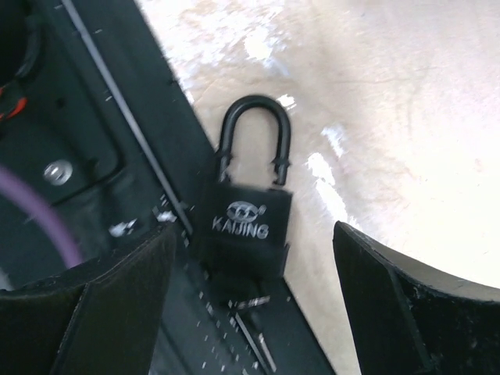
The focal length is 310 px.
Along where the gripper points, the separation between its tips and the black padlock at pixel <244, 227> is 1.0cm.
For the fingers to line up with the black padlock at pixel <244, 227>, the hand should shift 0.5cm left.
